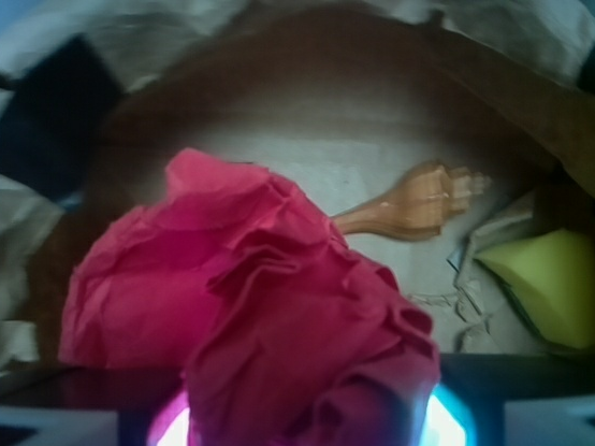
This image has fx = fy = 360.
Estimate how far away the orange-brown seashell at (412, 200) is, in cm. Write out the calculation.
Real size ≈ 3.1 cm
Edge pixels: (400, 180), (433, 237)
Size in pixels = √((433 - 400)² + (237 - 180)²) = 66 px
Depth = focal length · real size / size in pixels = 360 · 3.1 / 66 = 16.9 cm
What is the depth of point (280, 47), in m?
0.165
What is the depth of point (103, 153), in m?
0.162
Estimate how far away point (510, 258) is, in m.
0.158
